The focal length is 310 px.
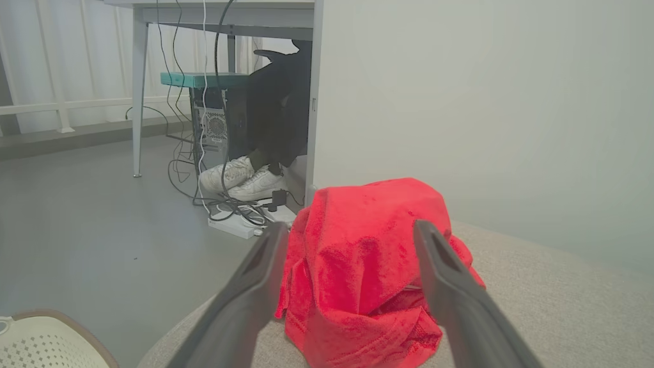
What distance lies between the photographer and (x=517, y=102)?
0.67 m

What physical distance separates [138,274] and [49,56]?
1.37 metres

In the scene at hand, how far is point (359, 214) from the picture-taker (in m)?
0.26

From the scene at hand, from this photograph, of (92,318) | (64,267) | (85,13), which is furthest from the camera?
(85,13)

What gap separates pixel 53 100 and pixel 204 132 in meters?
0.96

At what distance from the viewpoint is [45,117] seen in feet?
5.63

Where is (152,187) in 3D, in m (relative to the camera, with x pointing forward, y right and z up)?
(1.496, -0.788, -0.017)

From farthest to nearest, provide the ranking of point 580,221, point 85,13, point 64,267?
point 85,13 > point 64,267 > point 580,221

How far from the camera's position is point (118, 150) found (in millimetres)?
1931

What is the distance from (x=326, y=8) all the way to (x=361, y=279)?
765 mm

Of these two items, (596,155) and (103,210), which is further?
(103,210)

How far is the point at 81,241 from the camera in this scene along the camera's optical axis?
108.8 cm

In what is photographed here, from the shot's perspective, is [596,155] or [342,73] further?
[342,73]

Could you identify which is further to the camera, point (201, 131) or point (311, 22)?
point (201, 131)

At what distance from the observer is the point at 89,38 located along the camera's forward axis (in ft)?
5.72

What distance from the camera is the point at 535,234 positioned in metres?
0.70

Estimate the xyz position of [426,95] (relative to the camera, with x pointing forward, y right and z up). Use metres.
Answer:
(0.754, 0.241, 0.215)

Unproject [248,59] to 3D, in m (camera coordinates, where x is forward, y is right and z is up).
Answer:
(1.558, -0.363, 0.586)

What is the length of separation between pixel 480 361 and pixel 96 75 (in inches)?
88.72

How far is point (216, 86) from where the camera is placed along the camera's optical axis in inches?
51.47

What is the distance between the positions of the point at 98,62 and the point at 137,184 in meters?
0.80

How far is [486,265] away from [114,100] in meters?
2.15

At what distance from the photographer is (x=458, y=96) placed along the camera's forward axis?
2.366ft
